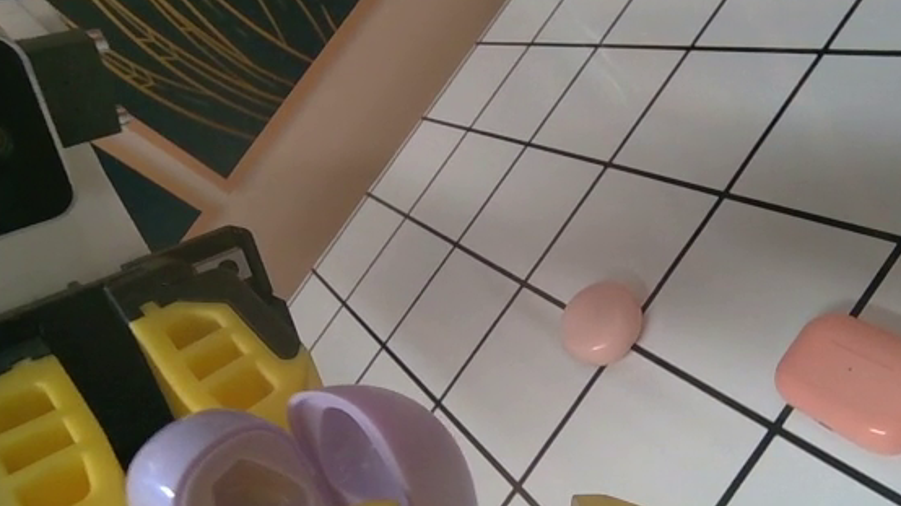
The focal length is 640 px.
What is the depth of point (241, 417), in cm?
9.2
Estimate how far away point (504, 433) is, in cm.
38.2
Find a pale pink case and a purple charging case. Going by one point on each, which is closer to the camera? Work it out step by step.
Pale pink case: at (875, 386), depth ≈ 24.0 cm
Purple charging case: at (378, 446), depth ≈ 9.2 cm
Compare the depths: 9.2 < 24.0
Closer to the camera: purple charging case
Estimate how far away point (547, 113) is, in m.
0.527
